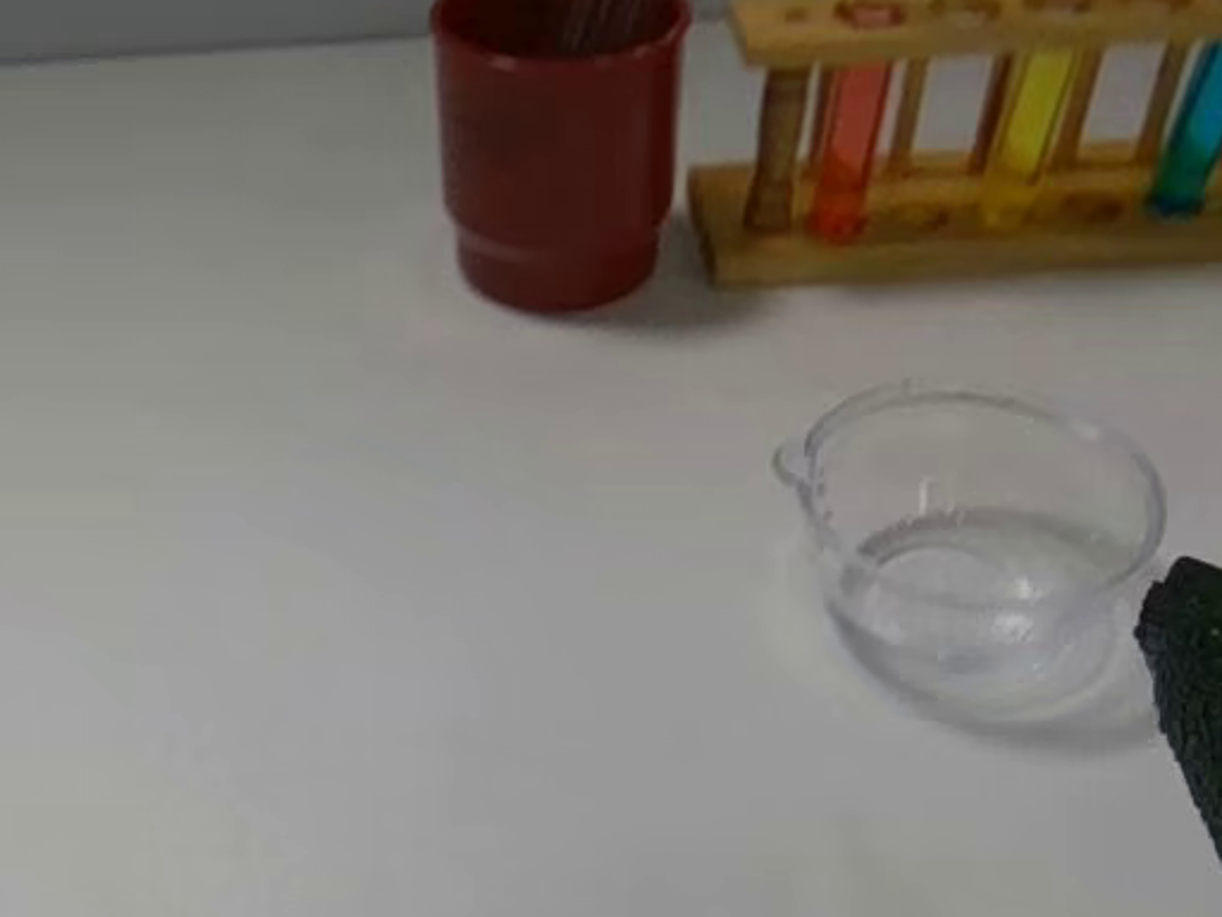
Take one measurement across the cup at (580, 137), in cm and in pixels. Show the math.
Physical size ≈ 7.2 cm
Endpoints: (442, 137), (674, 137)
Size in the image = 674 − 442 = 232 px
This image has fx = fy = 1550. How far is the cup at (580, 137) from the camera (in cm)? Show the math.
Depth = focal length × physical size ÷ size in the image = 1550 × 7.2 ÷ 232 = 48.1 cm
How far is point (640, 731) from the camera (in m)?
0.380
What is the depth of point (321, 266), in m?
0.539
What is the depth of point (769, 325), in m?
0.497
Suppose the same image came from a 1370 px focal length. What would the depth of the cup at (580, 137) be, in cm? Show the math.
Depth = focal length × physical size ÷ size in the image = 1370 × 7.2 ÷ 232 = 42.5 cm
